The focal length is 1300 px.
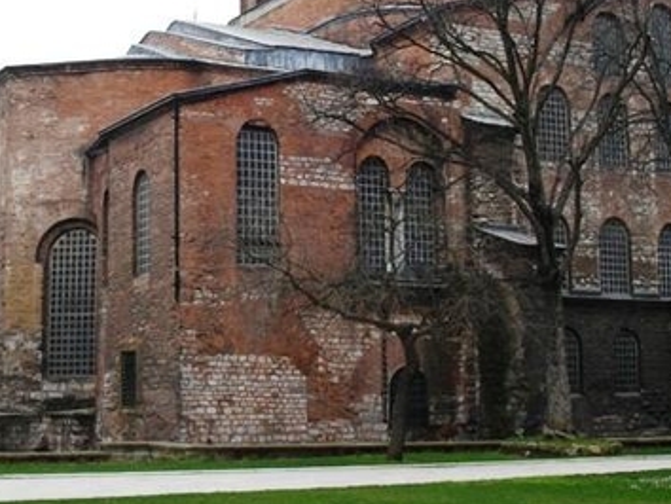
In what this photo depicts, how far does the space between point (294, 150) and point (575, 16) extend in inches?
240

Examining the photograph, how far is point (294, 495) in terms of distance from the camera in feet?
51.8

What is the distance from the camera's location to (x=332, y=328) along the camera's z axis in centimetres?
2588

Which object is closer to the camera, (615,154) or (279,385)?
(279,385)

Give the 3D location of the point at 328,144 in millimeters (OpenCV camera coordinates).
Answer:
(-134, -2184, 26465)

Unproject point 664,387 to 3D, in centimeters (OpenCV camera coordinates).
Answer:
(785, 323, 3196)

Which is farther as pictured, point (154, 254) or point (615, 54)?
point (615, 54)

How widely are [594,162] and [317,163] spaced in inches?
376

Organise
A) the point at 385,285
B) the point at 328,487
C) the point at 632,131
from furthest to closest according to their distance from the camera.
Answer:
the point at 632,131
the point at 385,285
the point at 328,487

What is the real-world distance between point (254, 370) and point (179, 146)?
4.60 meters

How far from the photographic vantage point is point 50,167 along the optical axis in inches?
1181

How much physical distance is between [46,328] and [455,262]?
383 inches

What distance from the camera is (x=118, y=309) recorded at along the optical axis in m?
27.6

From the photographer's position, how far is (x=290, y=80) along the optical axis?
26110mm

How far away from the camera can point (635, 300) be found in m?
31.8

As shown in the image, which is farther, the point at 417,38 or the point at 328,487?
the point at 417,38

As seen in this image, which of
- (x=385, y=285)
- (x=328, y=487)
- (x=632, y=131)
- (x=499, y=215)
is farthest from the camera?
(x=632, y=131)

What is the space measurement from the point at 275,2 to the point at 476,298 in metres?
15.8

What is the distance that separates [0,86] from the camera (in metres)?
30.5

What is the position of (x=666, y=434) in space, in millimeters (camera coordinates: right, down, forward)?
(7758, 4285, 31456)

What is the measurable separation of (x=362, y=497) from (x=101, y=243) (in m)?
14.9

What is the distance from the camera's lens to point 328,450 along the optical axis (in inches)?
914

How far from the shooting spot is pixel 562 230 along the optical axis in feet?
106
